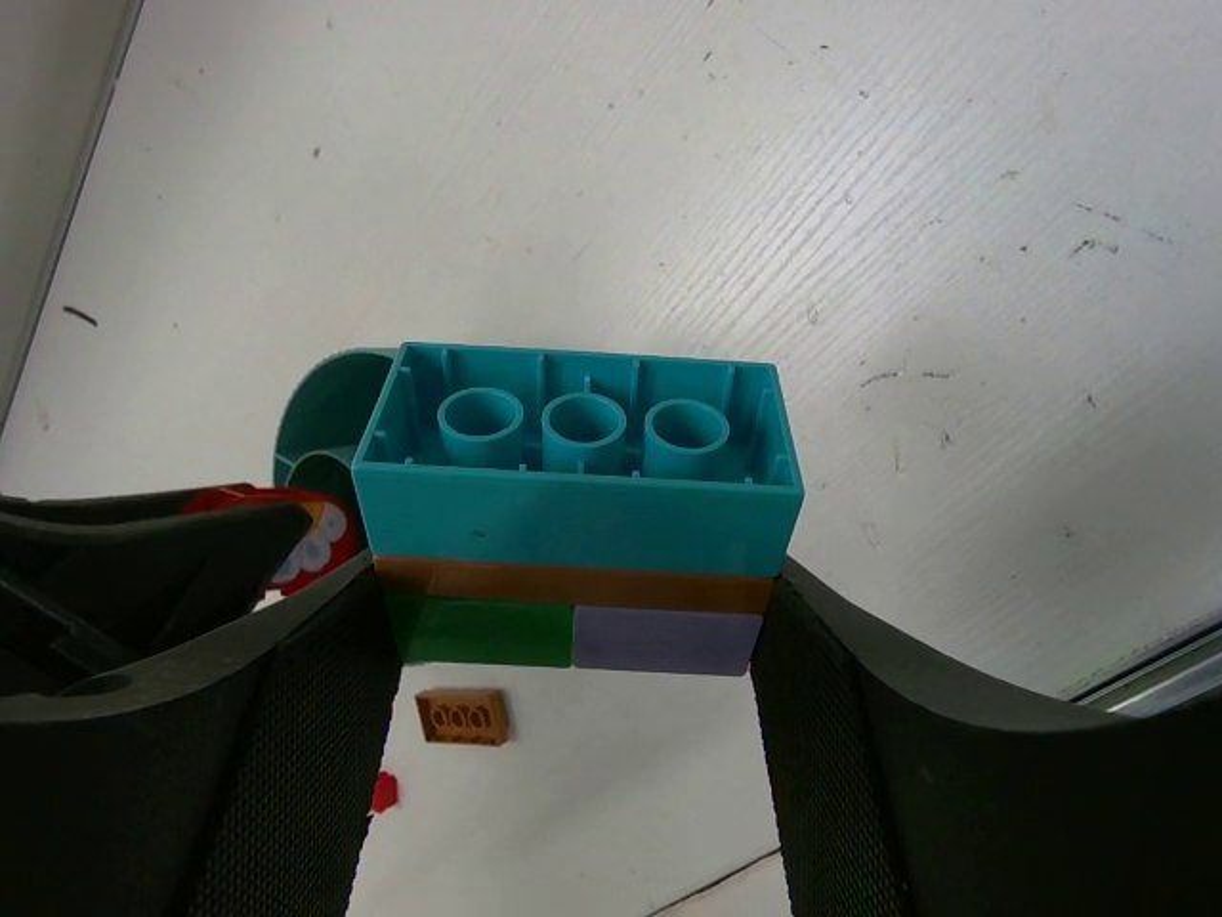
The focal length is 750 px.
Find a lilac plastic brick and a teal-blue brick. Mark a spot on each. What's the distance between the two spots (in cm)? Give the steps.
Lilac plastic brick: pixel (613, 639), depth: about 12.9 cm
Teal-blue brick: pixel (728, 520), depth: about 11.2 cm
Offset across the image: about 2.8 cm
Depth offset = 12.9 - 11.2 = 1.7 cm
Distance = sqrt(offset across the image^2 + depth offset^2) = sqrt(2.8^2 + 1.7^2) = 3.3 cm
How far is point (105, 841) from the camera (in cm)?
6.1
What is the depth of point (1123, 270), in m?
0.262
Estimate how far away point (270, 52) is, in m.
0.476
